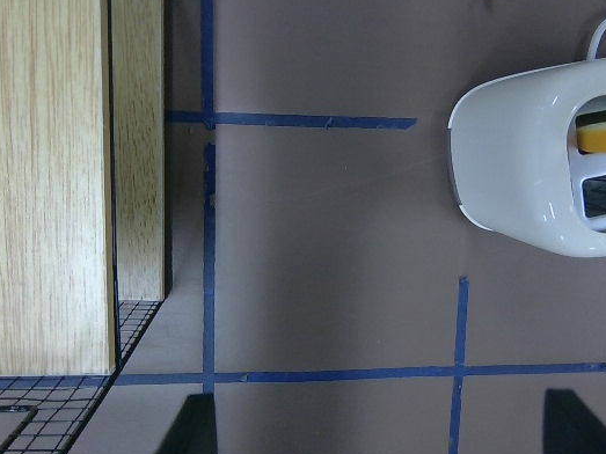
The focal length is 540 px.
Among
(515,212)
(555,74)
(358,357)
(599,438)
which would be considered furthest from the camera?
(358,357)

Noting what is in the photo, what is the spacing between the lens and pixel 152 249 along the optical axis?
18.28 inches

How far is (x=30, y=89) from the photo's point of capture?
28.4 cm

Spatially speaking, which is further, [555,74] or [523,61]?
[523,61]

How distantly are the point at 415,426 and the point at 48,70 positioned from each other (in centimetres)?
44.0

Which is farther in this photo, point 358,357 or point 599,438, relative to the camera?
point 358,357

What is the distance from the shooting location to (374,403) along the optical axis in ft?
1.702

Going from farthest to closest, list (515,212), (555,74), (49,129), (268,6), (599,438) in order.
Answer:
(268,6)
(515,212)
(555,74)
(49,129)
(599,438)

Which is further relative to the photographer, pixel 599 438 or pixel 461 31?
pixel 461 31

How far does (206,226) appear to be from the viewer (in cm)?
47.8

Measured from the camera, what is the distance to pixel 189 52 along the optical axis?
0.452m

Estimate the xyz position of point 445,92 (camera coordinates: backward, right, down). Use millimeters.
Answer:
(-472, 128, -121)

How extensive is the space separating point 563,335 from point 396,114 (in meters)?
0.276

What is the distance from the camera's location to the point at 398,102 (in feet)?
1.547

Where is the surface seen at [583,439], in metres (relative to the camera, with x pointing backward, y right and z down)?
(-0.119, 0.063, 0.048)

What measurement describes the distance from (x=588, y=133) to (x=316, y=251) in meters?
0.248

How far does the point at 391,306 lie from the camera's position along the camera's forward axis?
504mm

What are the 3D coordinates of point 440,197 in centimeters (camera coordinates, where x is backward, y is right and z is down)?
(-48.9, 12.7, -2.7)

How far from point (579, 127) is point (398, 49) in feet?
0.617

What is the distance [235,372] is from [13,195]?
275 millimetres

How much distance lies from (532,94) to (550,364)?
306 millimetres

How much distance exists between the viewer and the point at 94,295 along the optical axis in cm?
30.3

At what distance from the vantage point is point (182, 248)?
48.0 centimetres
